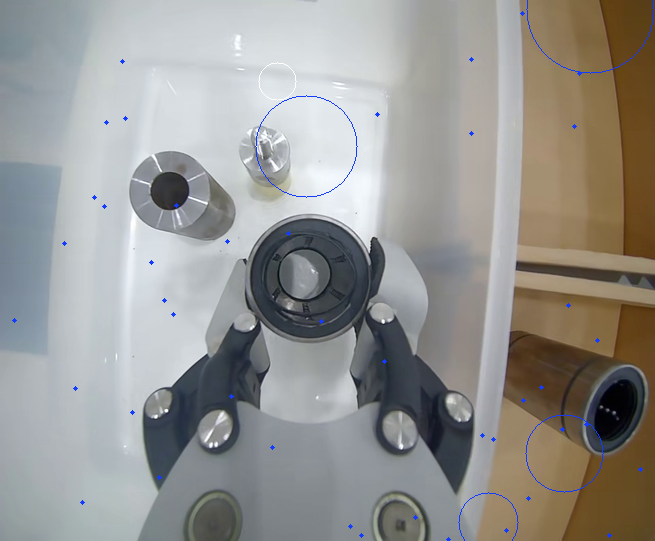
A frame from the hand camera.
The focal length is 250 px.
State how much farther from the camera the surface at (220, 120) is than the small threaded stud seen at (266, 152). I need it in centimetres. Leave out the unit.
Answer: 4.6
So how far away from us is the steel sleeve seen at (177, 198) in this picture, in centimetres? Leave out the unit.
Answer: 12.2
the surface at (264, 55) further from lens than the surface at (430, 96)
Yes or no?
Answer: yes
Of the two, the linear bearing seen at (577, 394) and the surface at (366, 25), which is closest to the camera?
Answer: linear bearing seen at (577, 394)
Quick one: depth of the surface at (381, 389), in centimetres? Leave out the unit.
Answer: 6.9
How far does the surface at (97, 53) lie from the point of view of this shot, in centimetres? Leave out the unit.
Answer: 15.5
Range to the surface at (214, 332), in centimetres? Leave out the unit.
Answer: 8.9
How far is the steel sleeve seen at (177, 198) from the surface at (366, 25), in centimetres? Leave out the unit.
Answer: 18.5
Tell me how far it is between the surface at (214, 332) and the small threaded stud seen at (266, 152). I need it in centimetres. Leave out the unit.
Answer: 8.4
